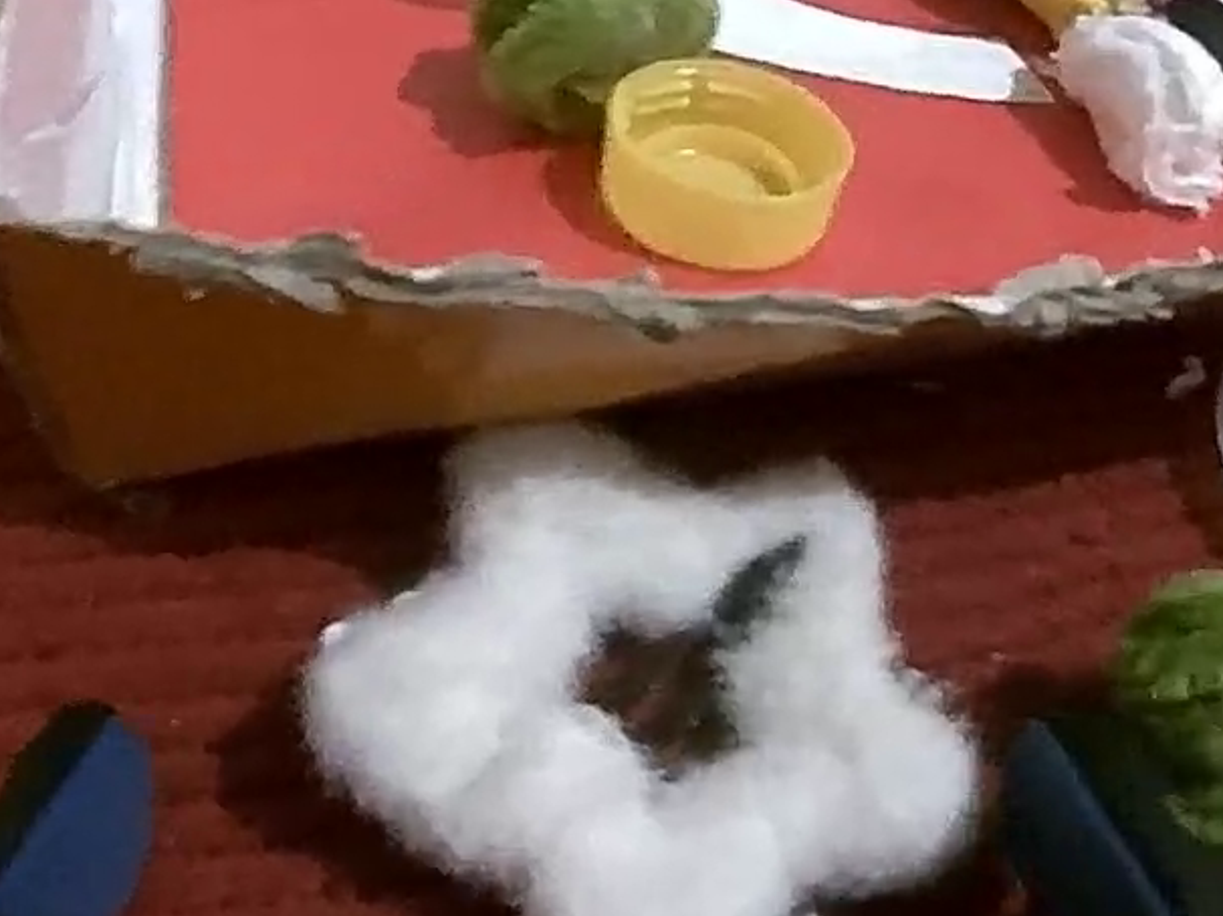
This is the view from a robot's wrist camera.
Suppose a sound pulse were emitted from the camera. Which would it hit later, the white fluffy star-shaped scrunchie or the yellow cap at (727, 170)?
the yellow cap
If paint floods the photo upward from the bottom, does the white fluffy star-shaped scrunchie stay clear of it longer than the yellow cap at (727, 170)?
no
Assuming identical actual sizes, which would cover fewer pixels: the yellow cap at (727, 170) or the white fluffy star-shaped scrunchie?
the yellow cap
